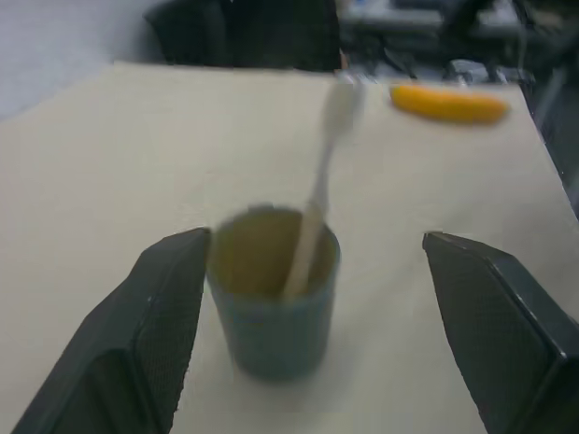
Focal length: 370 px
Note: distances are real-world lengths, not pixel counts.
The Euclidean distance from pixel column 534, row 317 to pixel column 487, row 407 measures 0.9 inches.
The Euclidean distance from pixel column 407, row 87 to pixel column 285, row 74 measures 10.0 inches.
The Euclidean distance from pixel column 484, row 417 to pixel column 512, row 257 measures 1.3 inches.
From the viewpoint of this photo, pixel column 512, row 257 is 2.9 inches away.
In terms of distance to the camera, between pixel column 285, row 74 and pixel column 496, row 300 the larger belongs to pixel column 285, row 74.
From the look of it, pixel column 484, row 417 is 2.8 inches from the camera.
Out of pixel column 407, row 87 and pixel column 487, row 407, closest to the camera is pixel column 487, row 407.
The distance from the camera to pixel column 534, row 317 is 2.4 inches.
